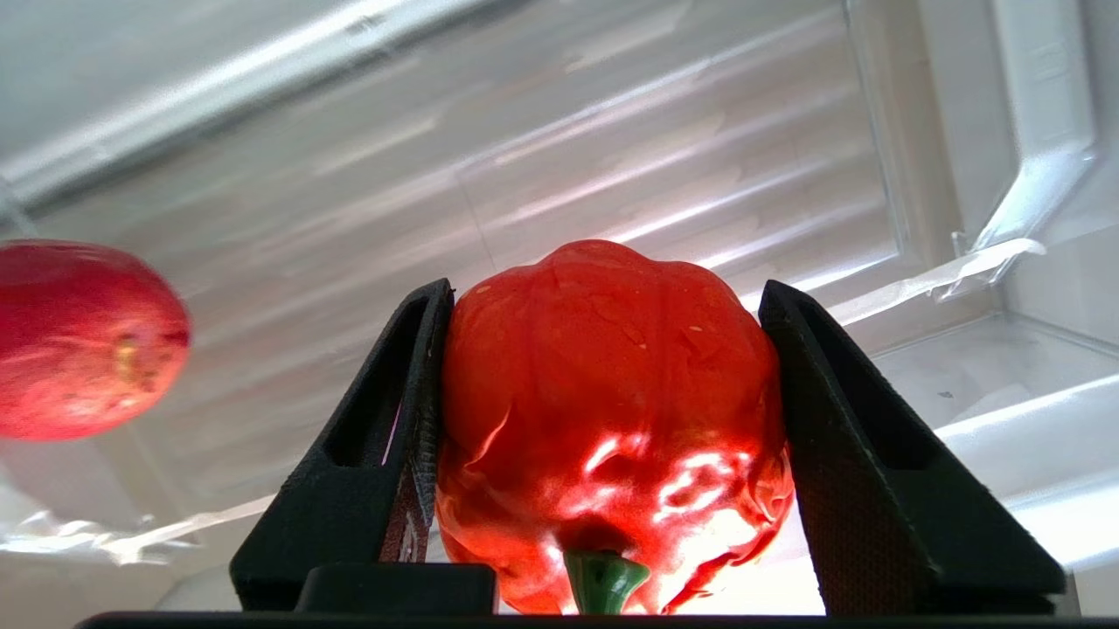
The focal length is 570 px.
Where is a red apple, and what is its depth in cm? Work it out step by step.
Pixel: (94, 324)
Endpoints: (94, 245), (94, 433)
Size in the image = 433 − 245 = 188 px
Actual size ≈ 7.5 cm
Distance from the camera = focal length × actual size / size in the image = 570 × 7.5 / 188 = 22.7 cm
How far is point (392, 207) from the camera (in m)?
0.260
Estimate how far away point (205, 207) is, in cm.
26.0
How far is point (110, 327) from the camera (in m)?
0.212
